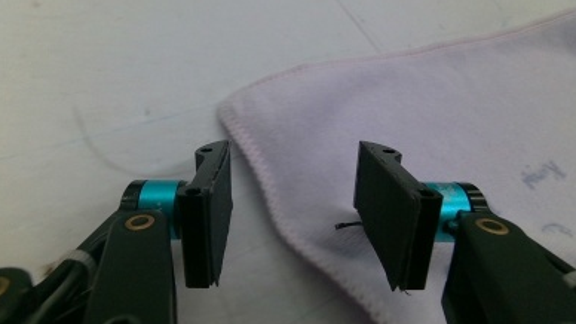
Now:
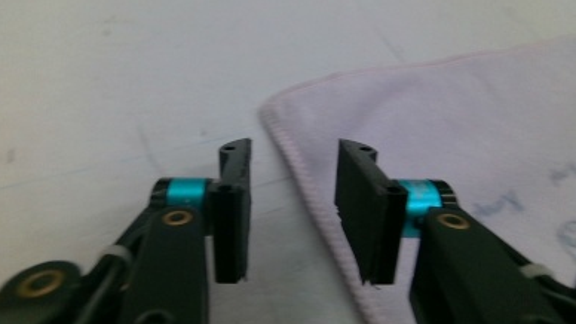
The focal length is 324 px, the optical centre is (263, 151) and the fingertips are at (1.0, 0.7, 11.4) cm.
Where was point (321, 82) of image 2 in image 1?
[285, 75]
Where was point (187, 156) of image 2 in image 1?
[129, 138]
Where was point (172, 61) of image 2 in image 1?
[113, 36]
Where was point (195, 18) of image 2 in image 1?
out of view
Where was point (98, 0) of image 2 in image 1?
out of view
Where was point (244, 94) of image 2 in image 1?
[193, 71]
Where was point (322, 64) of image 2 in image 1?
[284, 47]
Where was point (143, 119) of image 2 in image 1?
[78, 99]
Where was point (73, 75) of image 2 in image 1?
out of view
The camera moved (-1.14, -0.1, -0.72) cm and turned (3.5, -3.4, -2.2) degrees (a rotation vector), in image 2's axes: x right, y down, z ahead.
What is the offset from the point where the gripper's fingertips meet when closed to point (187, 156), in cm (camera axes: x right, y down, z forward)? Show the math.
Match in image 1: (129, 138)
Lens distortion: small
Corrected for the turn = (129, 138) rotated by (-3.5, 3.4, 2.2) degrees = (151, 153)
Parallax in x = 151 - 187 = -36 px
Pixels from centre = 151 - 263 = -112 px
Depth = (focal length * move right - pixels from centre * move ahead) / parallax = (324 * (-1.14) - (-112) * (-0.72)) / (-36) = (-369.36 - 80.64) / (-36) = -450 / (-36) = 12.5 cm
Right of the camera = (x - centre x) * depth / focal length = (187 - 263) * 12.5 / 324 = -2.9 cm
Down from the camera = (y - centre y) * depth / focal length = (156 - 151) * 12.5 / 324 = 0.2 cm
From the fingertips = (right, down, depth) - fingertips = (-2.9, 0.2, 12.5) - (1.0, 0.7, 11.4) = (-3.9, -0.5, 1.1) cm
Between the fingers? maybe
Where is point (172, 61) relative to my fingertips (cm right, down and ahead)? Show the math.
Match in image 1: (113, 36)
Lens distortion: small
Corrected for the turn = (113, 36) rotated by (-3.5, 3.4, 2.2) degrees = (142, 55)
Parallax in x = 142 - 172 = -30 px
Pixels from centre = 142 - 263 = -121 px
Depth = (focal length * move right - pixels from centre * move ahead) / parallax = (324 * (-1.14) - (-121) * (-0.72)) / (-30) = (-369.36 - 87.12) / (-30) = -456.48 / (-30) = 15.2 cm
Right of the camera = (x - centre x) * depth / focal length = (172 - 263) * 15.2 / 324 = -4.3 cm
Down from the camera = (y - centre y) * depth / focal length = (61 - 151) * 15.2 / 324 = -4.2 cm
From the fingertips = (right, down, depth) - fingertips = (-4.3, -4.2, 15.2) - (1.0, 0.7, 11.4) = (-5.3, -4.9, 3.8) cm
Between the fingers? no
